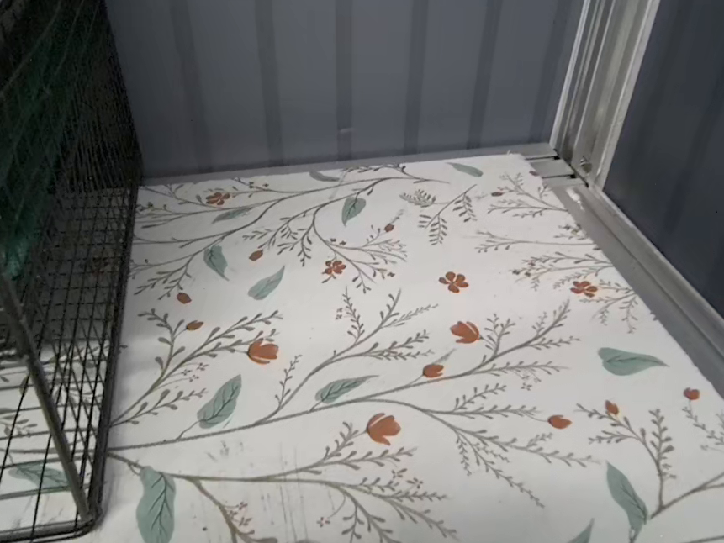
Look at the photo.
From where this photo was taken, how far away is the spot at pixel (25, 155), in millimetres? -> Approximately 187 mm
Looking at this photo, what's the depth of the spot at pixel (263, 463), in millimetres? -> Approximately 236 mm
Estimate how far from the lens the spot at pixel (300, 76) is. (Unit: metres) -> Approximately 0.430 m
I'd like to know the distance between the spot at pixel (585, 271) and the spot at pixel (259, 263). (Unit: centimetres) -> Approximately 19.8 cm
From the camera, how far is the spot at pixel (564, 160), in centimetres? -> Approximately 49.1 cm
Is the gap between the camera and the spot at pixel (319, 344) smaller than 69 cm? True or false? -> True
